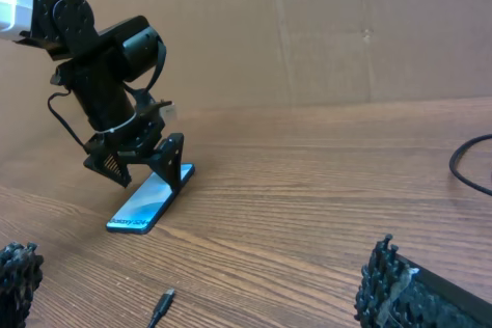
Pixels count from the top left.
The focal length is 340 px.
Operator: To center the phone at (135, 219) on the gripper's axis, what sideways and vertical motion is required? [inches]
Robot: 3.8 inches left, 8.6 inches down.
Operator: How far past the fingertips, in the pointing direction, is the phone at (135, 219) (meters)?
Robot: 0.298 meters.
